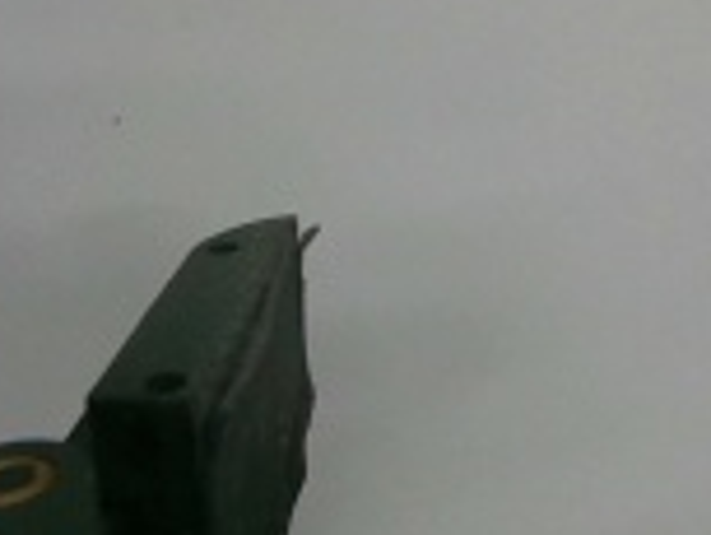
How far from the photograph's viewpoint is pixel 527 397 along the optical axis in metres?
0.154

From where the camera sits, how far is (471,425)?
0.488 feet

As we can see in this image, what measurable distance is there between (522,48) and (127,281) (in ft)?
0.297

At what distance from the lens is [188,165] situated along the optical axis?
151 mm

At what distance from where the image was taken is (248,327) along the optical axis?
0.080 metres

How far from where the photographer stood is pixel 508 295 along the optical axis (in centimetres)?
16.2

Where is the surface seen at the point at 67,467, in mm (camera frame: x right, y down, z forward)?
(-19, 13, 69)

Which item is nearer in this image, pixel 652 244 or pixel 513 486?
pixel 513 486

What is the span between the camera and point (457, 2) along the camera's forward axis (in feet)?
0.615

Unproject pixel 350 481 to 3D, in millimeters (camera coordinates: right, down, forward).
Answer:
(0, 29, 138)

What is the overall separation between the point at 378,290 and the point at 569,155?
51mm

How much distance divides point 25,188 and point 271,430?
0.070 meters

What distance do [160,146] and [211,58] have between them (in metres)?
0.019

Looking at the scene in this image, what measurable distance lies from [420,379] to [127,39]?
0.068 metres

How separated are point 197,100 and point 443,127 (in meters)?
0.042

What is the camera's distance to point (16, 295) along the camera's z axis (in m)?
0.133

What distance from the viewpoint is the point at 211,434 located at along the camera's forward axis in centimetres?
7.0

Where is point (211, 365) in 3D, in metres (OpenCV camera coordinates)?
(-0.010, 0.007, 0.073)

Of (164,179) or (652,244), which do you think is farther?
(652,244)

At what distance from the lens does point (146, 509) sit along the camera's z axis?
71 mm

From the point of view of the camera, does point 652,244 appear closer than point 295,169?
No
